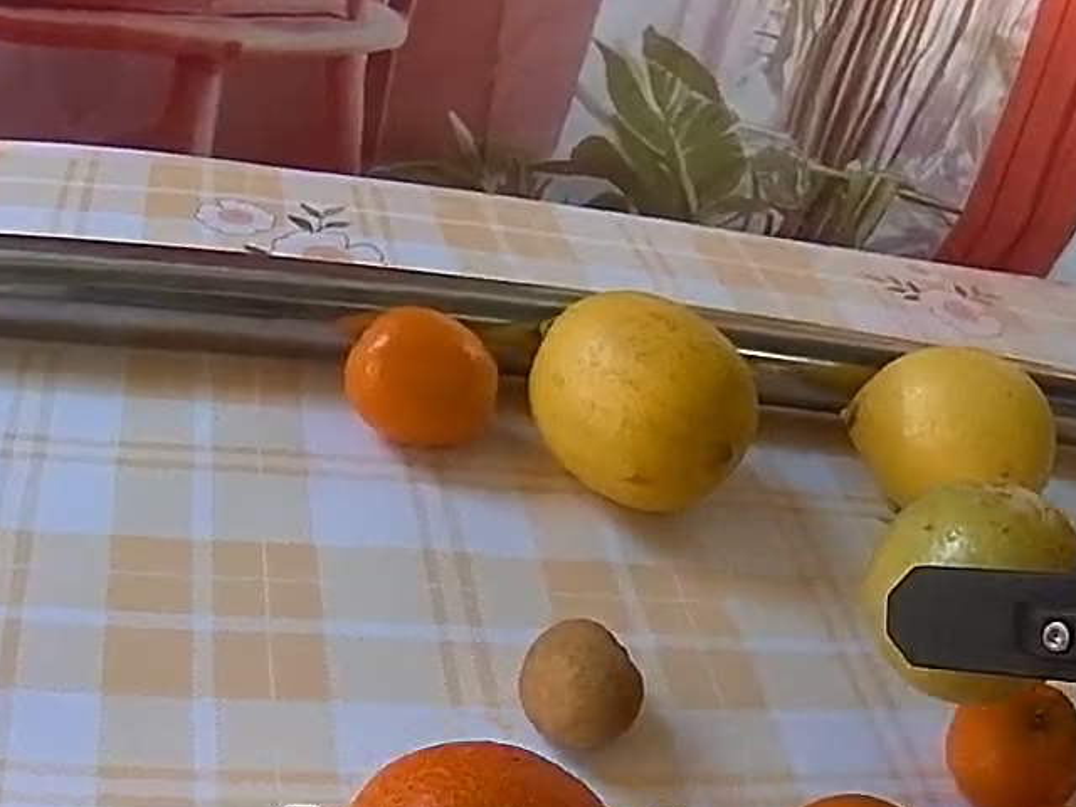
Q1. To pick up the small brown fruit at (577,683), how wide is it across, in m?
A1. Best guess: 0.025 m.

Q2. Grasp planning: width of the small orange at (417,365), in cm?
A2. The small orange at (417,365): about 4.0 cm.

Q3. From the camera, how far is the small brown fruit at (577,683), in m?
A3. Close to 0.260 m.

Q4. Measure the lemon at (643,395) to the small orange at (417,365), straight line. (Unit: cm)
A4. It comes to 5.9 cm.

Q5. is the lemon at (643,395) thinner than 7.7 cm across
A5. yes

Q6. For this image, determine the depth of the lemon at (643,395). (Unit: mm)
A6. The camera is 305 mm from the lemon at (643,395).

